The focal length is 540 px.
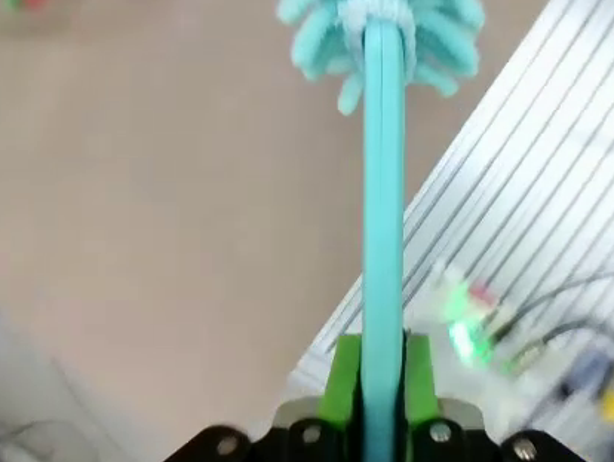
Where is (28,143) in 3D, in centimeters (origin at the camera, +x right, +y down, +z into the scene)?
(-31.1, -9.3, 53.9)

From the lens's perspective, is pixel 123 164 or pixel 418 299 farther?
pixel 418 299

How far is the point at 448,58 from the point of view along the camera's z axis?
0.470 feet

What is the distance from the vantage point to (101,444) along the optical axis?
5.597ft

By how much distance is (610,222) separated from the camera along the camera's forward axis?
0.624m

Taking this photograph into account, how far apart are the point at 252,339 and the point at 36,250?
0.269 meters

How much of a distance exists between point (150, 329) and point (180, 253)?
3.82 inches

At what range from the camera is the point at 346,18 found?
0.126 m

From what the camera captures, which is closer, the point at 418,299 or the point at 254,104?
the point at 254,104

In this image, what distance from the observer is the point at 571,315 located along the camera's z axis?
65.6 cm

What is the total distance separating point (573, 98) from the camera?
1.952 ft

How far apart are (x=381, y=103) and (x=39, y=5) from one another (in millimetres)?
532

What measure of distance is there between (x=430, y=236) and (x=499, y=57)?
258mm

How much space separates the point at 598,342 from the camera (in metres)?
0.658

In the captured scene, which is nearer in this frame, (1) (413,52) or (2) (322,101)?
(1) (413,52)

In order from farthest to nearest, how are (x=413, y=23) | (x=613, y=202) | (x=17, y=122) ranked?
(x=613, y=202) > (x=17, y=122) > (x=413, y=23)

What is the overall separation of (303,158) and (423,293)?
262 mm

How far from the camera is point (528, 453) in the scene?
94 millimetres

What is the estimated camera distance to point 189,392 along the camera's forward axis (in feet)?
1.919

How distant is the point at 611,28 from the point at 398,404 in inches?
25.23

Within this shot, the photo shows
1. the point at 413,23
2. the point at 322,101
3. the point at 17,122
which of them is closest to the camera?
the point at 413,23

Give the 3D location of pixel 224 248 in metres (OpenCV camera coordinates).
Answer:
(-0.083, 0.018, 0.540)

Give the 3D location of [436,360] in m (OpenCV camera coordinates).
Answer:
(0.146, 0.149, 0.593)
